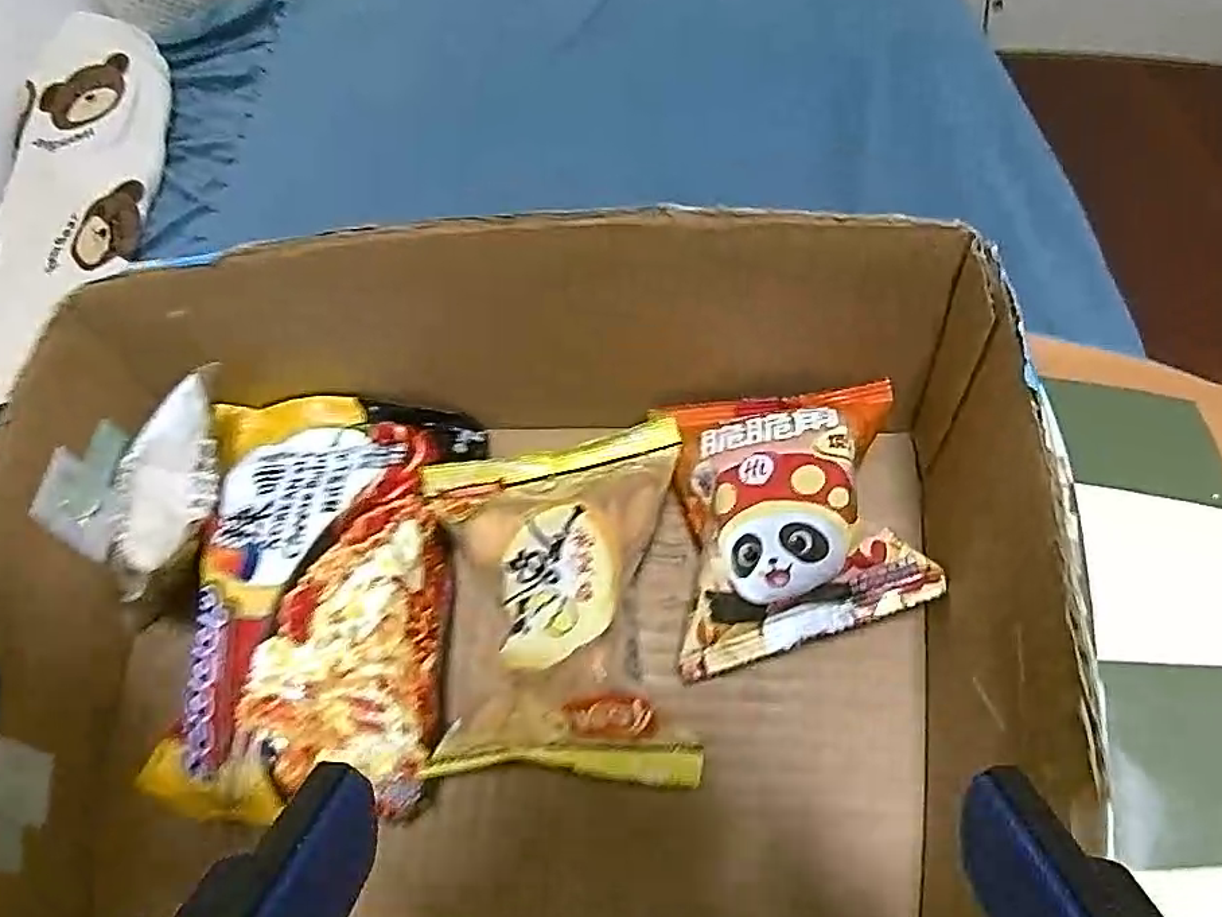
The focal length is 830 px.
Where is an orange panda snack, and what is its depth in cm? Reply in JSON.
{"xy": [794, 564], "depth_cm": 24.8}
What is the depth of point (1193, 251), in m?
1.278
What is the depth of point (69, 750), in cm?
26.1
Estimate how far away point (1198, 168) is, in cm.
136.1
